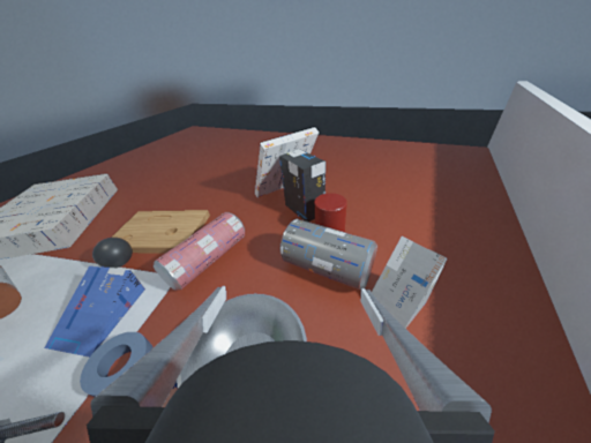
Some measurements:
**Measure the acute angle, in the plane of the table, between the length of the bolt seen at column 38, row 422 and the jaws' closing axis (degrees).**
About 11 deg.

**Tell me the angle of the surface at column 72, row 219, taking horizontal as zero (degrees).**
About 89 deg.

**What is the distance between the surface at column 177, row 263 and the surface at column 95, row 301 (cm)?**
About 11 cm.

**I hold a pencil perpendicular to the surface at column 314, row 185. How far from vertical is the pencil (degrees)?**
About 90 deg.

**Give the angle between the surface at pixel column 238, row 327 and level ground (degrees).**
About 41 deg.

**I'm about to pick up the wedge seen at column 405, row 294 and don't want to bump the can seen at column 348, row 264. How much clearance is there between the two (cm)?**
About 1 cm.

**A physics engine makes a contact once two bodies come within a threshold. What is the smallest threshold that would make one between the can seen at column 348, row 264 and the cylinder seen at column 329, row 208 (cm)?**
About 2 cm.

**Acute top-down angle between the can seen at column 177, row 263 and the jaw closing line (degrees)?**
About 57 deg.

